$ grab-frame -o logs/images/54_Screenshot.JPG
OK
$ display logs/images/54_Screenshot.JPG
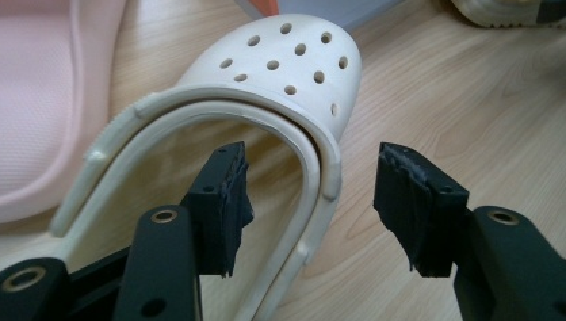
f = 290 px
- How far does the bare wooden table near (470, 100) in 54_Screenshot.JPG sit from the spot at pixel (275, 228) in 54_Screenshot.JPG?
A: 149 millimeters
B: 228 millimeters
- B
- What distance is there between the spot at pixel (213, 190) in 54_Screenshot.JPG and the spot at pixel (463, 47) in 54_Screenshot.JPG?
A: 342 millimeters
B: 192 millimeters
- A
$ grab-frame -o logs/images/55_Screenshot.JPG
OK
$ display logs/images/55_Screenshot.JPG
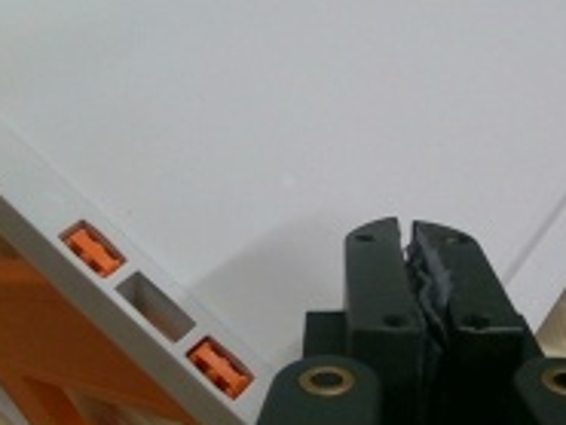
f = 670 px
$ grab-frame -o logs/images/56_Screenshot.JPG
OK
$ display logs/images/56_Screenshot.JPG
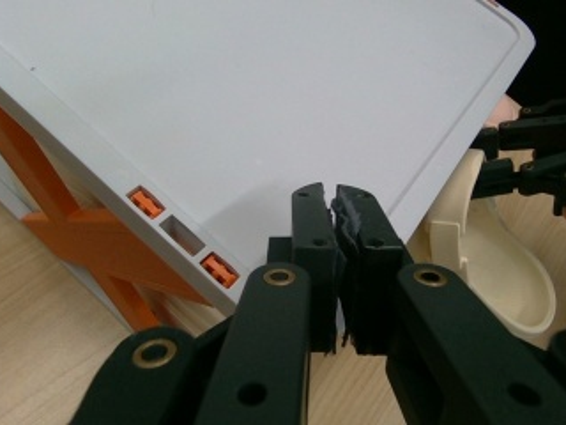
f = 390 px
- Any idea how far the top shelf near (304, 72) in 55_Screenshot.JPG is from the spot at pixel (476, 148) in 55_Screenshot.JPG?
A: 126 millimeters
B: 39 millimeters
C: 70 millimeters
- B
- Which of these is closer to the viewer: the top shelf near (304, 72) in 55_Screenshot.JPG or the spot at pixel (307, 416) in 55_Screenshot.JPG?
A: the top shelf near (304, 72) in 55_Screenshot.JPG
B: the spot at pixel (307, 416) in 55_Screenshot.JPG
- B
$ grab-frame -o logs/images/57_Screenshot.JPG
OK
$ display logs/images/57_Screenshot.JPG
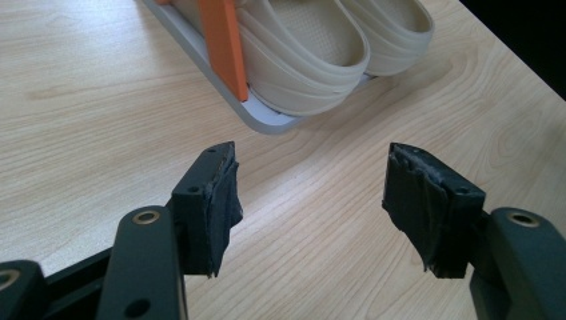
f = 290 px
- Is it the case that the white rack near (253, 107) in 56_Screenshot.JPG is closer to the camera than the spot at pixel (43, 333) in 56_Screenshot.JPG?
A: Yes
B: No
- A
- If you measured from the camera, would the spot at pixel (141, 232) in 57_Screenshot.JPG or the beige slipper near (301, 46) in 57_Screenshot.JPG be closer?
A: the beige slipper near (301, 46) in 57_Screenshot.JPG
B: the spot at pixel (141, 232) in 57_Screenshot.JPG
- B
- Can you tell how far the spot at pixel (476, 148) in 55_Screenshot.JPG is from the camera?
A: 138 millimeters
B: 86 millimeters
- A
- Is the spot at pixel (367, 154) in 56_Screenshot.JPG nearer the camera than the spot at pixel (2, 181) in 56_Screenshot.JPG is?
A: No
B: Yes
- B
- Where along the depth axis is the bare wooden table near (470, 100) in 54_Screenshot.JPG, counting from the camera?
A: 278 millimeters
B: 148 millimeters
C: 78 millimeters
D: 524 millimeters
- A
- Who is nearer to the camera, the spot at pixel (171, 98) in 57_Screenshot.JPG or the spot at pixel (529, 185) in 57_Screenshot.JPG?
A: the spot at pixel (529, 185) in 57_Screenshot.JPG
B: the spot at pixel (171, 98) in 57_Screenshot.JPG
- B
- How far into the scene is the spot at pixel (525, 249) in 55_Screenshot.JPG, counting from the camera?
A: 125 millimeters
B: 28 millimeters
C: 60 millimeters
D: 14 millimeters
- A
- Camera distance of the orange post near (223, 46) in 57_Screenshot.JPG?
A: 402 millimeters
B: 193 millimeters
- B
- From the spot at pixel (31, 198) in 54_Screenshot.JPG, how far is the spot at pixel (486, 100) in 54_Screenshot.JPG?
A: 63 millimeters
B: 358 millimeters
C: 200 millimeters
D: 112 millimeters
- B
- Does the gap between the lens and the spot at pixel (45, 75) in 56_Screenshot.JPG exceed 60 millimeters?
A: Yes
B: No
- A
